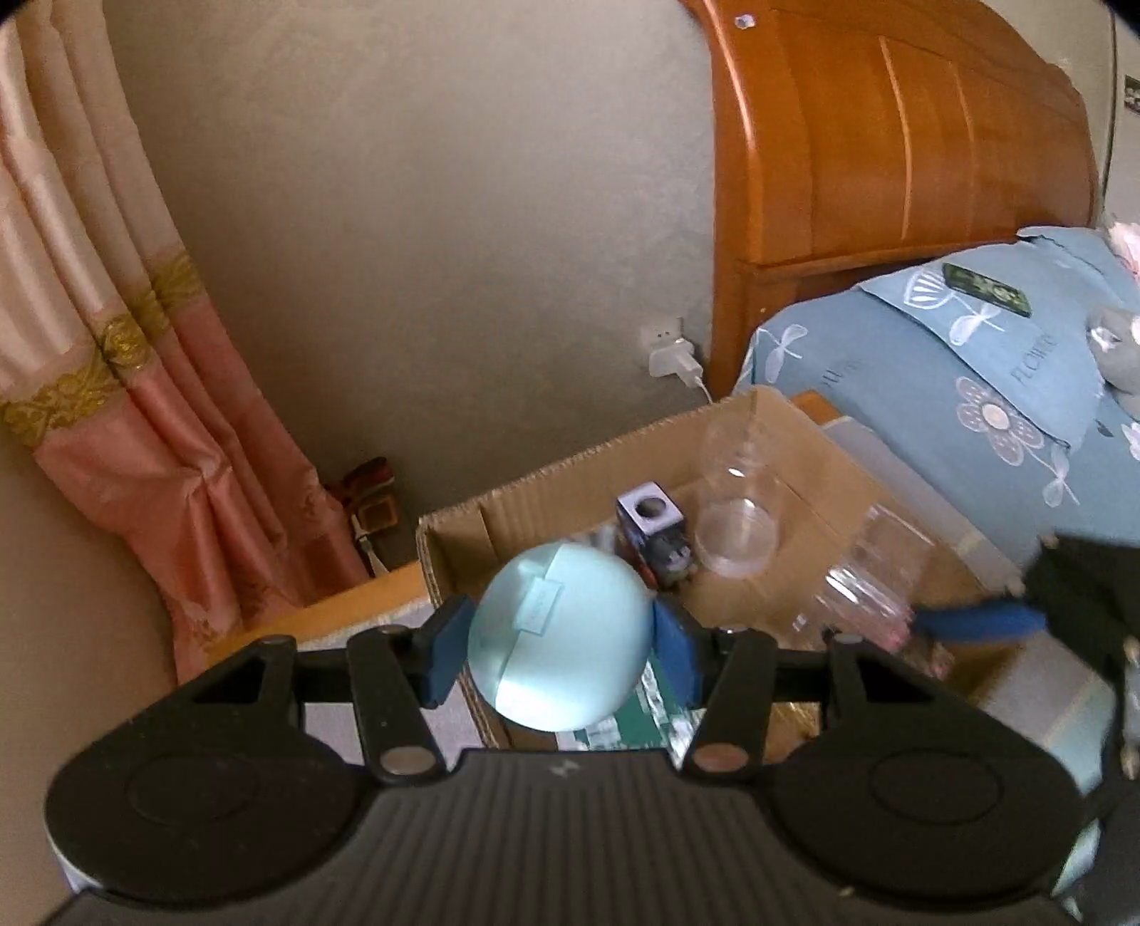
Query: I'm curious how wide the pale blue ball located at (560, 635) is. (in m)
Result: 0.049 m.
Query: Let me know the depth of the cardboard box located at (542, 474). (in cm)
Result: 31.1 cm.
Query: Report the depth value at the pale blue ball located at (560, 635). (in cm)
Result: 13.4 cm.
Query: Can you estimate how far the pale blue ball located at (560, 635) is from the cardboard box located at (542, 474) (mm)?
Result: 182 mm.
